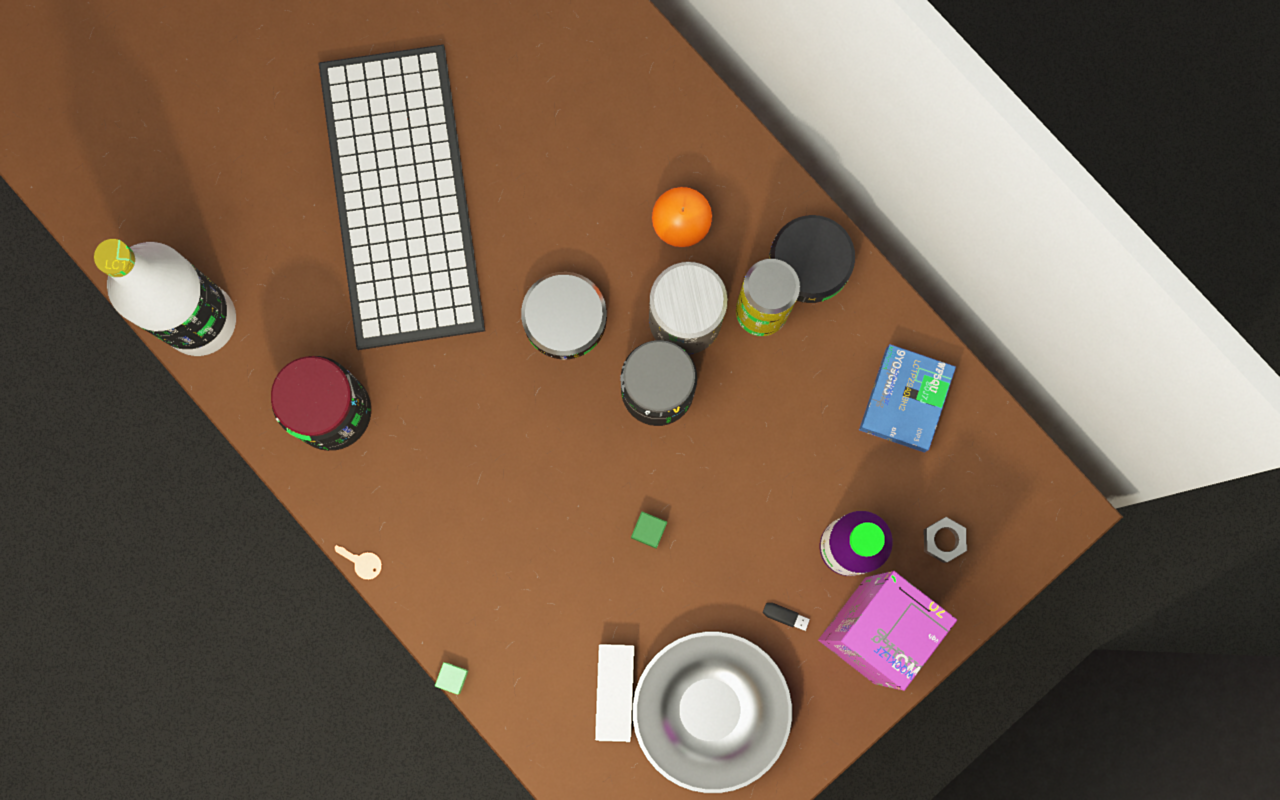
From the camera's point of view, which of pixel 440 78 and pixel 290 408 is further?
pixel 440 78

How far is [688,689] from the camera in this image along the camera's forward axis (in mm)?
1736

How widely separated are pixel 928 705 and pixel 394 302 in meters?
1.013

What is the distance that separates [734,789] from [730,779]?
0.065 feet

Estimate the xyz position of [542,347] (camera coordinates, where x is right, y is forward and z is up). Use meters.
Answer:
(-0.097, 1.751, 0.052)

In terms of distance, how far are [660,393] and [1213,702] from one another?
63.2cm

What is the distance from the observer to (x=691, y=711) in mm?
1733

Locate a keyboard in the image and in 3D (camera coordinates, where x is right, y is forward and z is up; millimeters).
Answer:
[401, 197], at (-242, 1789, 206)

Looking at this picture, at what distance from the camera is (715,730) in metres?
1.731

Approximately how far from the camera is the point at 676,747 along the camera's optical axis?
1.722 meters

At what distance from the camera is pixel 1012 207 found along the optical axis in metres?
1.520

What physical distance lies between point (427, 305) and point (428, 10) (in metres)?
0.315

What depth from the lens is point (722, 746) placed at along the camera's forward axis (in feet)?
5.671

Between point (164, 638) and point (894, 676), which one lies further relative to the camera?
point (164, 638)

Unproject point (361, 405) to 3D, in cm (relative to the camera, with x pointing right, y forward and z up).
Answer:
(-26.9, 170.4, -0.5)

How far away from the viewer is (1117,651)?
2267 millimetres

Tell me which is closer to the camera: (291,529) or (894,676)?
(894,676)

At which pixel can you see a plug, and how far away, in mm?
[785, 616], 1742 mm

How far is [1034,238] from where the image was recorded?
1.530 m
